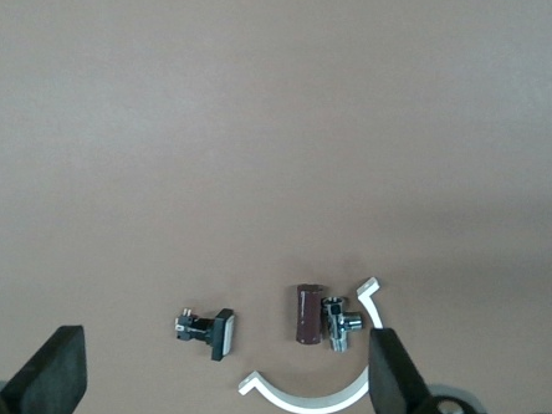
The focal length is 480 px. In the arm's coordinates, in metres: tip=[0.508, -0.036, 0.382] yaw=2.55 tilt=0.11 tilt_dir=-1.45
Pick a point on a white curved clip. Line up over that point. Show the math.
White curved clip: pixel (312, 407)
Where the gripper would land: (274, 224)
Error right in the picture ≈ 0.039 m
Error up in the picture ≈ -0.207 m
Picture right, in the arm's axes = (cos(yaw), sin(yaw)) = (cos(2.55), sin(2.55)) = (-0.830, 0.558)
Picture up, in the arm's axes = (-sin(yaw), cos(yaw)) = (-0.558, -0.830)
Move = error right × picture right + error up × picture up = 0.039 × (-0.830, 0.558) + (-0.207) × (-0.558, -0.830) = (0.083, 0.194) m
Target = tip + move = (0.508, -0.036) + (0.083, 0.194) = (0.591, 0.158) m
Length of the move = √(0.083² + 0.194²) = 0.211 m
Lined up to begin with (within 0.02 m)? 0.211 ≥ 0.02, so no
